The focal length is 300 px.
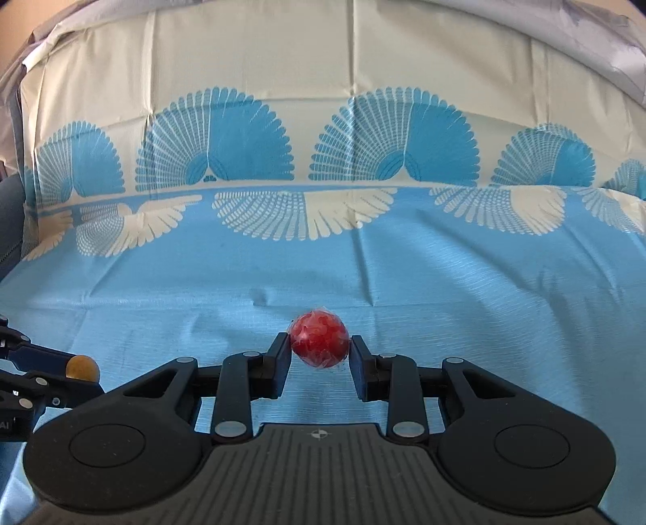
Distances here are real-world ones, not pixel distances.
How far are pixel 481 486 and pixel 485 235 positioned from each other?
33.9 cm

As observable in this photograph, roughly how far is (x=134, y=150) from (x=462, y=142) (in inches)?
20.75

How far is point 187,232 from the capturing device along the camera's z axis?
371mm

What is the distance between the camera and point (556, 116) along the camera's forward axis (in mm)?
357

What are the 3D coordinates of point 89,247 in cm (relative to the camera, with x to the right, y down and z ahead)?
(-35.9, -3.5, 37.0)

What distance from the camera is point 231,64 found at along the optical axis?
0.355 metres

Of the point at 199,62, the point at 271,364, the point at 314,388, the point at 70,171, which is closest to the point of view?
the point at 271,364

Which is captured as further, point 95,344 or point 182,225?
point 182,225

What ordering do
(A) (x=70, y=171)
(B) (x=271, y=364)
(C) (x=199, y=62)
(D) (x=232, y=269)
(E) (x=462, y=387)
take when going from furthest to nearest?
(A) (x=70, y=171) → (C) (x=199, y=62) → (D) (x=232, y=269) → (B) (x=271, y=364) → (E) (x=462, y=387)

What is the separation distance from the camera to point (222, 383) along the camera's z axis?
7.7 cm

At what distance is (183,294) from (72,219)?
40.6cm

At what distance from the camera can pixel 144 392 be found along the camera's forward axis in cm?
7.2

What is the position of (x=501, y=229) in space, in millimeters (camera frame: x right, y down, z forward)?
(226, -51, 328)

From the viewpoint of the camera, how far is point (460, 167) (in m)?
0.420

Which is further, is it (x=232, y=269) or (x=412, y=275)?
(x=232, y=269)

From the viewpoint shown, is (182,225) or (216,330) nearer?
(216,330)

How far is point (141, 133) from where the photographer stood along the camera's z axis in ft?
1.285

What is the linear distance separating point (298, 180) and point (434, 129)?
0.221 m

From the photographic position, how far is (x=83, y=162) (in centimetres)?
40.0

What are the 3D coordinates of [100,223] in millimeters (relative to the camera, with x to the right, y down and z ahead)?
(-378, -79, 416)

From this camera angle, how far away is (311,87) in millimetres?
375

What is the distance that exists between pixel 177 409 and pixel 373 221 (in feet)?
1.058

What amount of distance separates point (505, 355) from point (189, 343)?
10.01 inches
